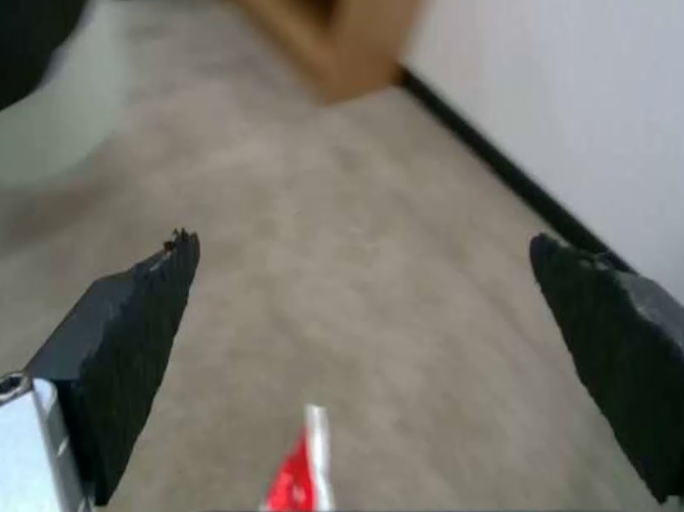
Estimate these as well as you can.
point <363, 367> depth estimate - 22 inches
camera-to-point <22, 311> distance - 17 inches
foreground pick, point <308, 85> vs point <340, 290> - Point <340, 290>
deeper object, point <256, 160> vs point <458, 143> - Point <458, 143>
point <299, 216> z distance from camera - 26 inches
